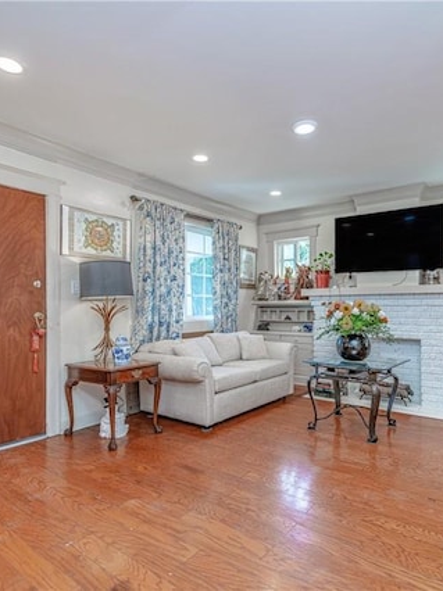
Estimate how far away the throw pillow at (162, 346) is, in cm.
405.1
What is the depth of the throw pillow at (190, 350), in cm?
415.2
